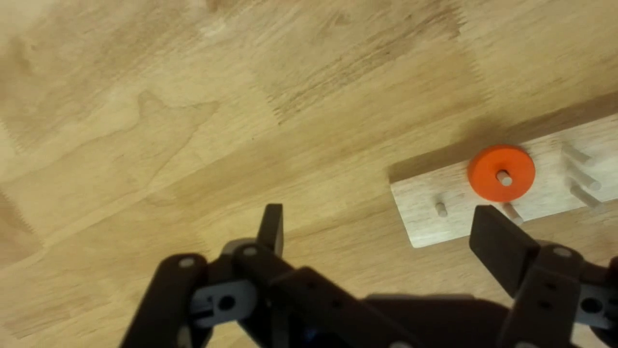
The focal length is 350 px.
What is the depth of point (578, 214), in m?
0.239
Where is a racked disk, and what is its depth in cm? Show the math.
Location: (484, 181)
Edge pixels: (490, 146), (512, 201)
Size in pixels = √((512 - 490)² + (201 - 146)²) = 59 px
True size ≈ 3.9 cm
Depth = focal length × true size / size in pixels = 350 × 3.9 / 59 = 23.1 cm
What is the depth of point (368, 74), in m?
0.233
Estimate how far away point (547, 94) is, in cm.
21.8
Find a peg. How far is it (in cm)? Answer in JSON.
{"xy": [504, 179], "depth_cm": 21.4}
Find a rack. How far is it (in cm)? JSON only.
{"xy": [422, 229], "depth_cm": 25.3}
